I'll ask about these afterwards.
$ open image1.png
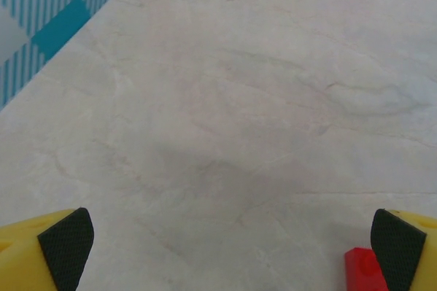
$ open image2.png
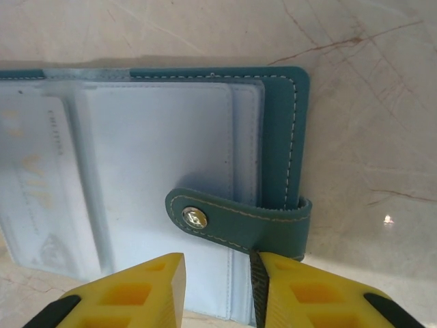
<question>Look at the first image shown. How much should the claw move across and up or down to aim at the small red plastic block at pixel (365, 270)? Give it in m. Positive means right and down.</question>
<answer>0.066, 0.055</answer>
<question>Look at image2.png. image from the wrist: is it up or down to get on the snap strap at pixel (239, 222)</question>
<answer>up</answer>
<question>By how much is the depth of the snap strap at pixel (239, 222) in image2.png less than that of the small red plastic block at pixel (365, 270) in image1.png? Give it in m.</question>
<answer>0.052</answer>
